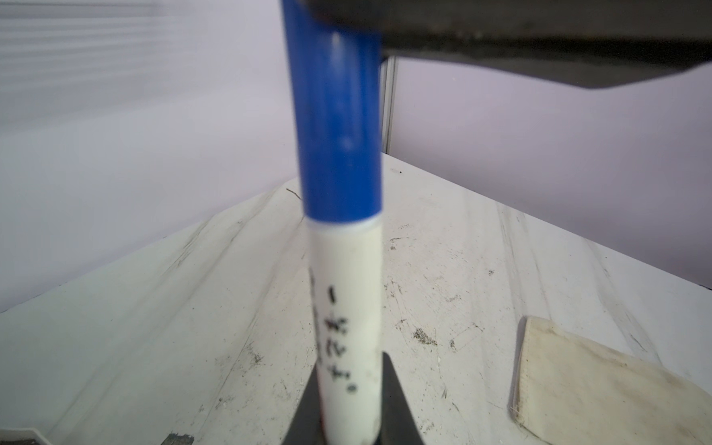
Let me know how far beyond the surface at x=66, y=211 the surface at x=593, y=225 sits along the viewing direction. Tell me briefly.
Answer:
About 173 mm further away.
Is the surface at x=258, y=368 nearer the camera than the surface at x=138, y=163, or is it the reverse? Answer in a sentence.
Answer:
That would be the surface at x=258, y=368.
Camera-to-surface at x=639, y=186 range? Tell me briefly.
Answer:
About 441 mm from the camera.
